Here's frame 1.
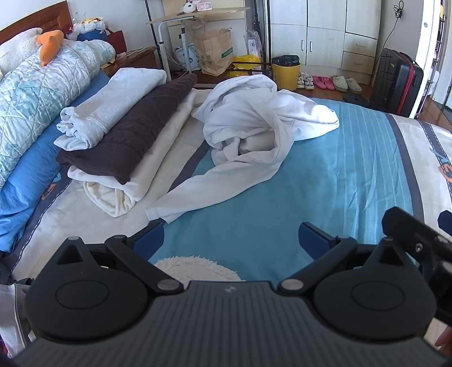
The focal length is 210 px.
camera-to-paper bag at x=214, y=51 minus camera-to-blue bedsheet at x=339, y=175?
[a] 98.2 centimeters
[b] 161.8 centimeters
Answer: a
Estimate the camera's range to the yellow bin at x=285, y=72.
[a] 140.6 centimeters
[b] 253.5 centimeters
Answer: a
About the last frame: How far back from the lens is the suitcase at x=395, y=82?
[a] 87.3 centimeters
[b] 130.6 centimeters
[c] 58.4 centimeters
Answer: a
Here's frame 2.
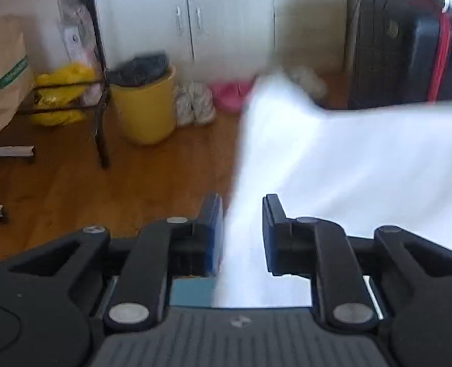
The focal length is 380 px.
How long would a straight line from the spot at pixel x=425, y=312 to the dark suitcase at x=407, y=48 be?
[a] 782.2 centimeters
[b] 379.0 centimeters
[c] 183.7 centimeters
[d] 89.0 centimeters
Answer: d
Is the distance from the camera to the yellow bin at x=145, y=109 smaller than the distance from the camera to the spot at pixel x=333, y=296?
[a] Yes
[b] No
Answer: b
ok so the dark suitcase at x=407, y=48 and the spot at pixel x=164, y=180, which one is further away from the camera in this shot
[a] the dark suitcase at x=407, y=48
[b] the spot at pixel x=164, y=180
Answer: b
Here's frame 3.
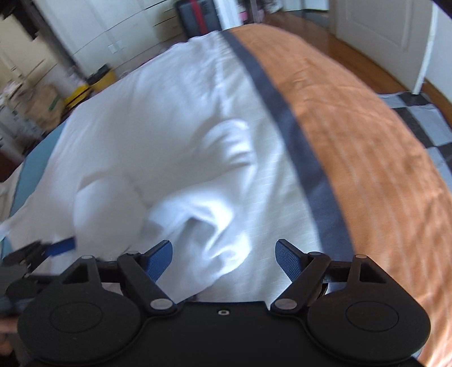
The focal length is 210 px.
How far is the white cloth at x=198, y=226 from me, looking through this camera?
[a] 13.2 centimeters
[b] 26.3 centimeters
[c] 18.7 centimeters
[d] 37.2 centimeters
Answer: c
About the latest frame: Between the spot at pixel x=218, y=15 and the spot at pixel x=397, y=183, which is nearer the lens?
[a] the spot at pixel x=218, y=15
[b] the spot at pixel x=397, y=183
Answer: b
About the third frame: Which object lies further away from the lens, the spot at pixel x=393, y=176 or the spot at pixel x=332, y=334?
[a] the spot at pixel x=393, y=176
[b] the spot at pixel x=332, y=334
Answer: a
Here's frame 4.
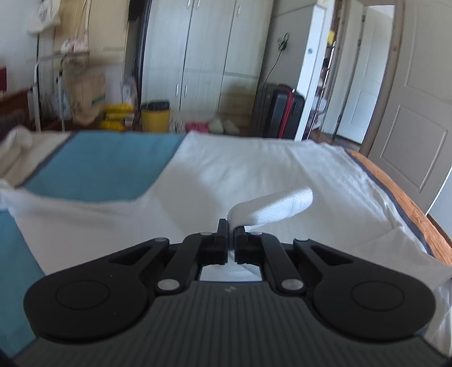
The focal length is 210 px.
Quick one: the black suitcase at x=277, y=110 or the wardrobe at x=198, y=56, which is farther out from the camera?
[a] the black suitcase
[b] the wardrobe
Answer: b
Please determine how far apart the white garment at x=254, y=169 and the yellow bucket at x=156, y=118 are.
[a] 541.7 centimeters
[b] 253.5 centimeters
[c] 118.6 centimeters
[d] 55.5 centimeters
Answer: c
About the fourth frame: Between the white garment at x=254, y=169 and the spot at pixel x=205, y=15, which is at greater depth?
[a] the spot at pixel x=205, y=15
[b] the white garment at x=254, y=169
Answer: a
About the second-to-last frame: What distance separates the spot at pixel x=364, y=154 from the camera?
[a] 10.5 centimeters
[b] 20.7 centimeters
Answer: b
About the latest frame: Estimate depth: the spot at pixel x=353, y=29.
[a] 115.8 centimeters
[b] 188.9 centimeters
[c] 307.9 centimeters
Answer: b
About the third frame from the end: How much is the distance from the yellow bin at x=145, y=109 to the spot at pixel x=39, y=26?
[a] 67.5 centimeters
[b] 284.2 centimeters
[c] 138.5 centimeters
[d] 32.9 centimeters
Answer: a
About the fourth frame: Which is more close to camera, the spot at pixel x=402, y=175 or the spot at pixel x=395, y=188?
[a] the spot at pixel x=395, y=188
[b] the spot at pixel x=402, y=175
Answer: a
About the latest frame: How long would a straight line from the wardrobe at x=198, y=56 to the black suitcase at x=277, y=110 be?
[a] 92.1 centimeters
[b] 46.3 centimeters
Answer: a
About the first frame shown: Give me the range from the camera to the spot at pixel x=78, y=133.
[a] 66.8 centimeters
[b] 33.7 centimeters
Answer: b
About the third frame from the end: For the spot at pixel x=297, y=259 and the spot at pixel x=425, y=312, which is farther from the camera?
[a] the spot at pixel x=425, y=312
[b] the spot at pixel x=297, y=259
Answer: b
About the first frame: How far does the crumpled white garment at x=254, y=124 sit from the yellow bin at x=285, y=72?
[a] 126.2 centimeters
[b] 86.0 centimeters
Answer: a
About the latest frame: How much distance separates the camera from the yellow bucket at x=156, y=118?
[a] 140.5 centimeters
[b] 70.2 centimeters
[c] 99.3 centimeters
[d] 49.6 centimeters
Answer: a
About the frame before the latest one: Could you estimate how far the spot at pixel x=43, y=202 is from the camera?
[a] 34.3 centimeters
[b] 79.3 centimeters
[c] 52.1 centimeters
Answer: a
